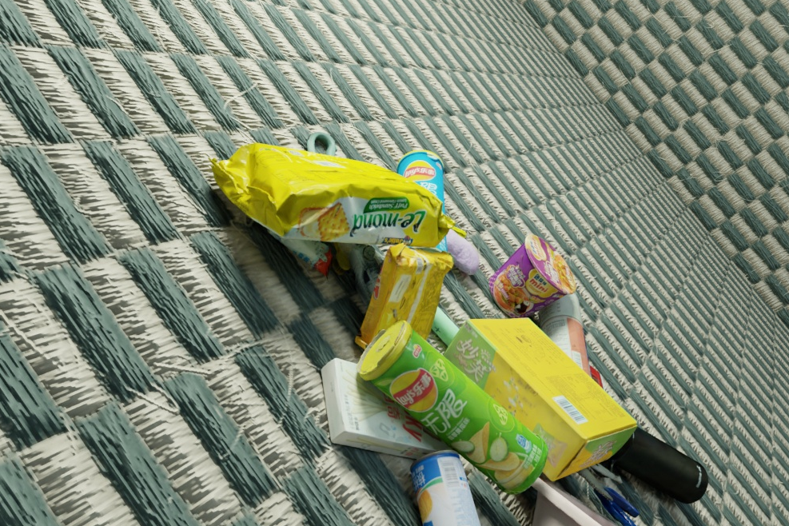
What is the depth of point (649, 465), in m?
1.04
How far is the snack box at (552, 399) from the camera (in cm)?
91.1
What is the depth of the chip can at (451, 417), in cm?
76.2
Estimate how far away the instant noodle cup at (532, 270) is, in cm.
113.3
